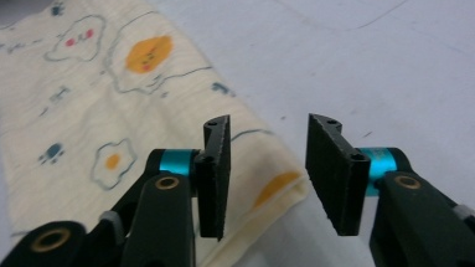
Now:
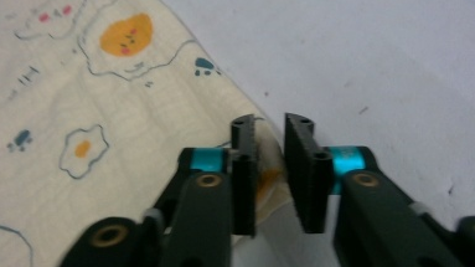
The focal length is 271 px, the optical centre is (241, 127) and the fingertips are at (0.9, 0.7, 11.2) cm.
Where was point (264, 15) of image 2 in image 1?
[279, 50]
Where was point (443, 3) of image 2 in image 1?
[430, 47]
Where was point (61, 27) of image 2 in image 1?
[87, 51]
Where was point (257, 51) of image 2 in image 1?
[273, 81]
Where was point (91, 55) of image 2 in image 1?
[117, 75]
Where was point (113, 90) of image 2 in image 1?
[137, 105]
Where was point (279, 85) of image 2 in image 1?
[294, 110]
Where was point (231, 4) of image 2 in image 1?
[249, 39]
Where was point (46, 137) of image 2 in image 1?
[78, 150]
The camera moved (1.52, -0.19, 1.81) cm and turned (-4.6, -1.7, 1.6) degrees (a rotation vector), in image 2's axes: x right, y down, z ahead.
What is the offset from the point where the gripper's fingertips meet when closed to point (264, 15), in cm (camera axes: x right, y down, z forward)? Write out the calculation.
In image 1: (279, 50)
Lens distortion: small
Without the rotation = (279, 50) rotated by (4.6, 1.7, -1.6) degrees = (286, 24)
Parallax in x = 286 − 264 = 22 px
Pixels from centre = 286 − 241 = 45 px
Depth = (focal length × move right − pixels from centre × move ahead) ÷ parallax = (271 × 1.52 − 45 × 1.81) ÷ 22 = (411.92 − 81.45) ÷ 22 = 330.47 ÷ 22 = 15.0 cm
Right of the camera = (x − centre x) × depth ÷ focal length = (264 − 241) × 15.0 ÷ 271 = 1.3 cm
Down from the camera = (y − centre y) × depth ÷ focal length = (15 − 127) × 15.0 ÷ 271 = -6.2 cm
From the fingertips = (right, down, depth) − fingertips = (1.3, -6.2, 15.0) − (0.9, 0.7, 11.2) = (0.4, -6.9, 3.8) cm
Is that point where the fingertips would close? no
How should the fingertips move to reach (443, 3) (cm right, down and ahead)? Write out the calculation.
In image 1: (430, 47)
Lens distortion: small
Without the rotation = (430, 47) rotated by (4.6, 1.7, -1.6) degrees = (445, 15)
Parallax in y = 15 − 3 = 12 px
Pixels from centre = 15 − 127 = -112 px
Depth = (focal length × move down − pixels from centre × move ahead) ÷ parallax = (271 × (-0.19) − (-112) × 1.81) ÷ 12 = (-51.49 − (-202.72)) ÷ 12 = 151.23 ÷ 12 = 12.6 cm
Right of the camera ≈ 9.5 cm
Down from the camera ≈ -5.9 cm
From the fingertips = (right, down, depth) − fingertips = (9.5, -5.9, 12.6) − (0.9, 0.7, 11.2) = (8.6, -6.6, 1.4) cm
Is that point where the fingertips would close? no
